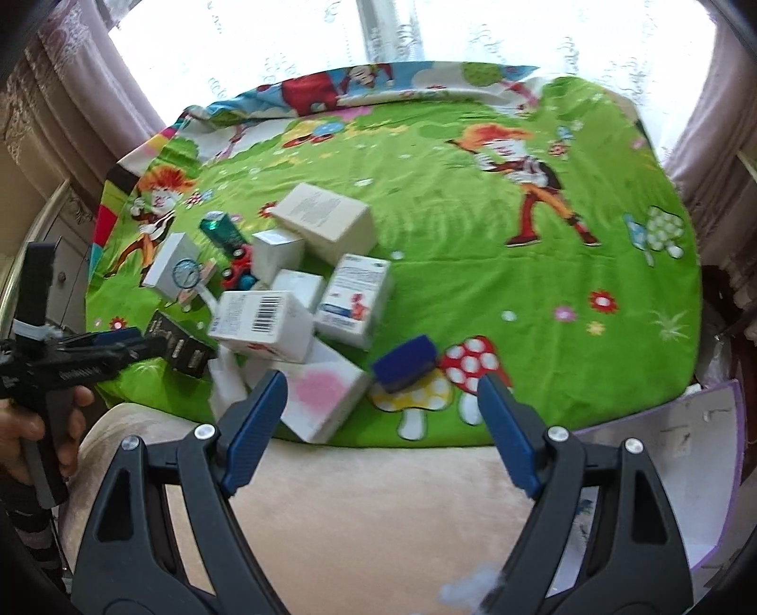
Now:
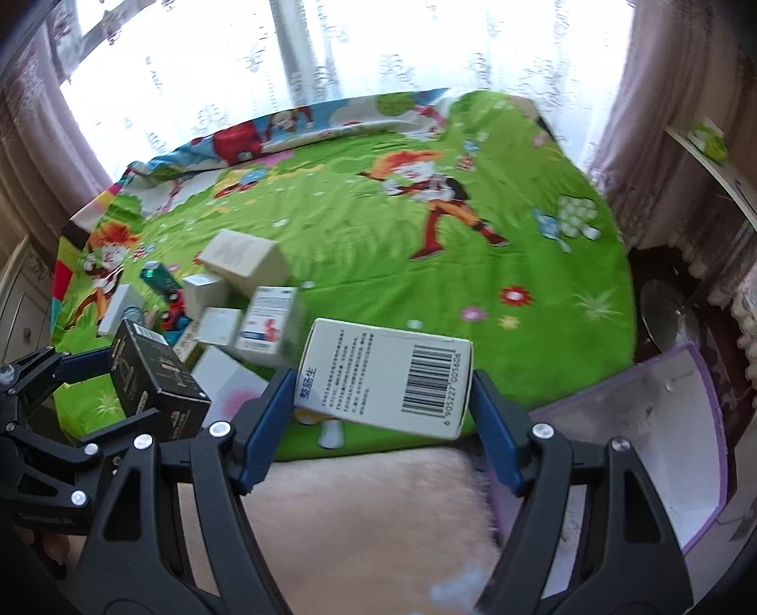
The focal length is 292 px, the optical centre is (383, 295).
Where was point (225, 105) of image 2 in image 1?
[293, 55]
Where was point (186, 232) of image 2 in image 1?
[250, 181]
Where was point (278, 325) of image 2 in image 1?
[367, 302]
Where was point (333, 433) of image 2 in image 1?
[414, 422]
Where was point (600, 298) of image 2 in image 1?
[673, 319]
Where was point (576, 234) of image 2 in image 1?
[660, 248]
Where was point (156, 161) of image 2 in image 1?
[217, 106]
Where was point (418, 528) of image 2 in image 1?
[498, 533]
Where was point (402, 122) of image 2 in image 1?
[489, 94]
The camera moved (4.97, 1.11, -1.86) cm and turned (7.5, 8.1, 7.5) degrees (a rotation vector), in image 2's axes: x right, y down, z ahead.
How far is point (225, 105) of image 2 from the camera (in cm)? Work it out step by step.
Match in image 1: (293, 55)
Lens distortion: too large to triangulate
Estimated depth ≈ 55.2 cm
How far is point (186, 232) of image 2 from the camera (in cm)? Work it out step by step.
Match in image 1: (250, 181)
Lens distortion: too large to triangulate
Estimated depth ≈ 40.1 cm
